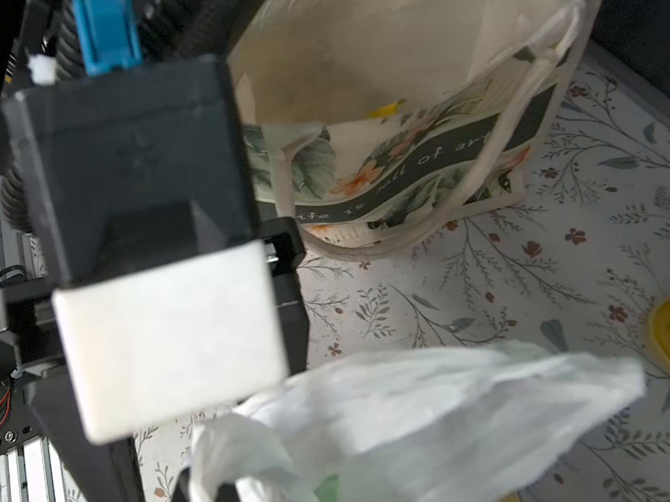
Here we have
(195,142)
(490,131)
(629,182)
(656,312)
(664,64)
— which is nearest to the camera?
(195,142)

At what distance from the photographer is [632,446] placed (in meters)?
0.420

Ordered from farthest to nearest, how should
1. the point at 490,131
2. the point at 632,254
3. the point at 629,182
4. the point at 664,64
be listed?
1. the point at 664,64
2. the point at 629,182
3. the point at 632,254
4. the point at 490,131

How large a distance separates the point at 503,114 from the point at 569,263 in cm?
20.8

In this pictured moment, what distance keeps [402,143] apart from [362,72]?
18.9 cm

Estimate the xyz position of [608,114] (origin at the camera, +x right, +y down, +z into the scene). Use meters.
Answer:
(0.275, -0.137, 0.561)

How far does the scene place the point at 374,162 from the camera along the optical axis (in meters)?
0.316

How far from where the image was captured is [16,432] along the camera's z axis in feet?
1.257

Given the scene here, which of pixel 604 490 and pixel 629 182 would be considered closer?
pixel 604 490

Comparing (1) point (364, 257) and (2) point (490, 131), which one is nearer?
(2) point (490, 131)

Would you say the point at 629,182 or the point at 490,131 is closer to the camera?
the point at 490,131

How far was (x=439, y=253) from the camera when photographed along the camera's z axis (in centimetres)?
48.9

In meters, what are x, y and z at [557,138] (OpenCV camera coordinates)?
(0.225, -0.113, 0.548)

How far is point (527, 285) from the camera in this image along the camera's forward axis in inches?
18.74

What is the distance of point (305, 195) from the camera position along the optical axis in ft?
1.112

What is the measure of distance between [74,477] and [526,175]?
51.7cm

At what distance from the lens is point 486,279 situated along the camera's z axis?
0.478 m

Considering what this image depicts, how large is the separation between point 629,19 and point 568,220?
24.7 centimetres

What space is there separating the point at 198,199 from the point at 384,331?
0.412 metres

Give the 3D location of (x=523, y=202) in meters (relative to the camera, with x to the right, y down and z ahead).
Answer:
(0.181, -0.047, 0.515)

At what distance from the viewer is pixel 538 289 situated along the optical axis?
18.69 inches

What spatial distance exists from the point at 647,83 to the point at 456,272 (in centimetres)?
30.9

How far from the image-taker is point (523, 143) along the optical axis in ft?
1.436
